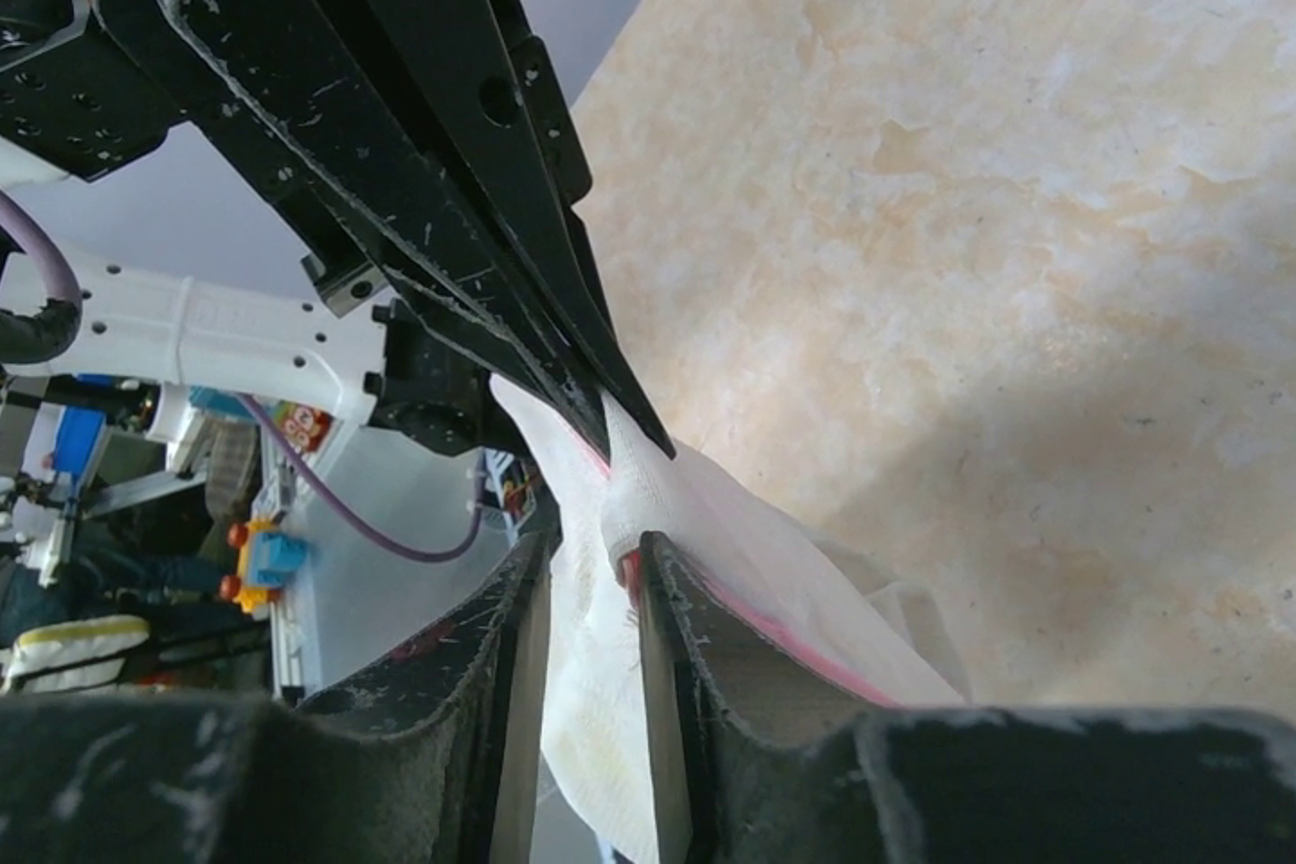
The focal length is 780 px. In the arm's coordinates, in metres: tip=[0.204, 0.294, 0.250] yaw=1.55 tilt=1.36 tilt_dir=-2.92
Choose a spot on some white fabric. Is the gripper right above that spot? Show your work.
White fabric: pixel (719, 504)
Spot straight below the gripper: (1059, 646)
Gap right in the image ≈ -0.001 m
Gap up in the image ≈ 0.017 m
Image right, in the arm's axes = (cos(yaw), sin(yaw)) = (cos(1.55), sin(1.55)) = (0.021, 1.000)
Image up, in the arm's axes = (-sin(yaw), cos(yaw)) = (-1.000, 0.021)
Move = gap right * image right + gap up * image up = -0.001 * (0.021, 1.000) + 0.017 * (-1.000, 0.021) = (-0.017, -0.001) m
New position = tip + move = (0.204, 0.294) + (-0.017, -0.001) = (0.187, 0.293) m
Length of the move = sqrt((-0.017)^2 + (-0.001)^2) = 0.017 m
Lined up (within 0.02 m)? 0.017 < 0.02, so yes
